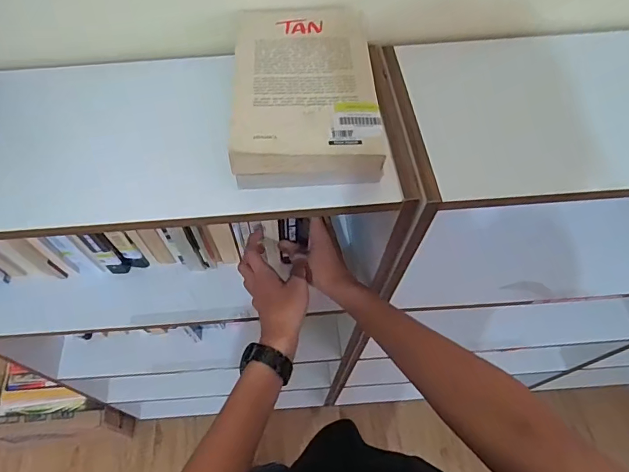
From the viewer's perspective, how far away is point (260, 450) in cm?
145.7

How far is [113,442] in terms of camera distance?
4.334 feet

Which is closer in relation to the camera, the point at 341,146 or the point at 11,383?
the point at 341,146

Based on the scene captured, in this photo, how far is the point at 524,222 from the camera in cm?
86.8

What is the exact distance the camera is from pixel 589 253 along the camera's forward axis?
1104 mm

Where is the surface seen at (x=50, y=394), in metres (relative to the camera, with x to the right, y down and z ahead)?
(-0.737, 0.443, 1.154)

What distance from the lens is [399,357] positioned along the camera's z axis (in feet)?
1.63

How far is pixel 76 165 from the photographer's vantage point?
1.872ft

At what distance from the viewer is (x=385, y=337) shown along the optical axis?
0.51 metres

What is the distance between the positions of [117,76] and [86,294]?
0.36 metres

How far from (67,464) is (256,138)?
1411 millimetres

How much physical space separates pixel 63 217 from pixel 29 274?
0.20m

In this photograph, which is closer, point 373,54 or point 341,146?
point 341,146

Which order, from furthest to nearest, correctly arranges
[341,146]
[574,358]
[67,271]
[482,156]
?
[574,358]
[67,271]
[482,156]
[341,146]

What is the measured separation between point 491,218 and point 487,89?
44.4 cm

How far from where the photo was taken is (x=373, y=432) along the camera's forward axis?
1432 mm

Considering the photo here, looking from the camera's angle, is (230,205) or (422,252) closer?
(230,205)

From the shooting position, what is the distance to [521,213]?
0.86 metres

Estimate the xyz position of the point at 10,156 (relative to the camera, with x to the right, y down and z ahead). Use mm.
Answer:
(-374, -98, 498)

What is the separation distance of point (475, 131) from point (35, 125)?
0.56m

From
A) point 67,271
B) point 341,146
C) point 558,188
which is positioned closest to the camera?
point 341,146

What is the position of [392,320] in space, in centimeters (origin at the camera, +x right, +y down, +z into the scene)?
(8.9, 9.7, 51.4)

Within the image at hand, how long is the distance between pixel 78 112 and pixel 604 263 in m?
1.15
